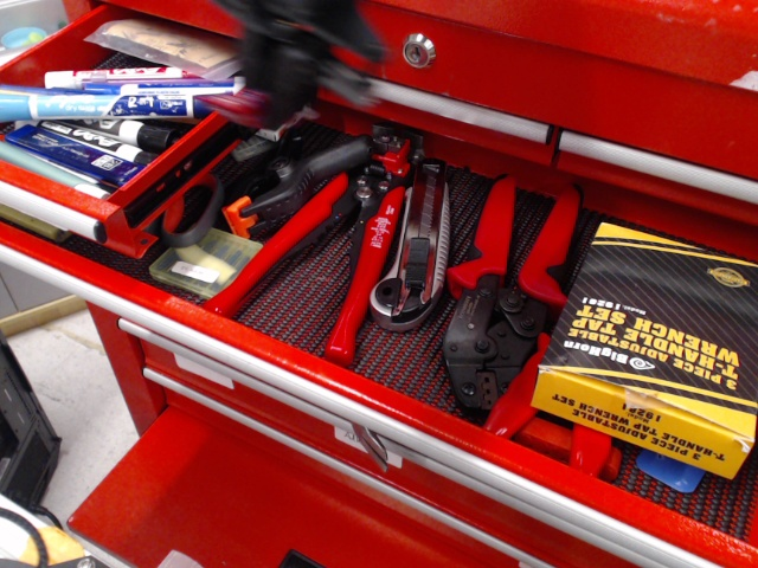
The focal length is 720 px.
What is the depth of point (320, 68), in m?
0.321
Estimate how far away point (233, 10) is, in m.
0.333
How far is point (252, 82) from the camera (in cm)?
34.5
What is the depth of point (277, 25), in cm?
32.4
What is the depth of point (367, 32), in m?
0.306
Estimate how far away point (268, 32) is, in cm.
32.8
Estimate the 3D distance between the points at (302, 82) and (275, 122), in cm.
3.4
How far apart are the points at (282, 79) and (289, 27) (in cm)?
2.3
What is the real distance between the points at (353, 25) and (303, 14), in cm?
2.1
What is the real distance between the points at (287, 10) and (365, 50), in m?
0.038
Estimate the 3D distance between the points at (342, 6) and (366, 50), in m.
0.029
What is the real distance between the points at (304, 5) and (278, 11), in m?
0.013
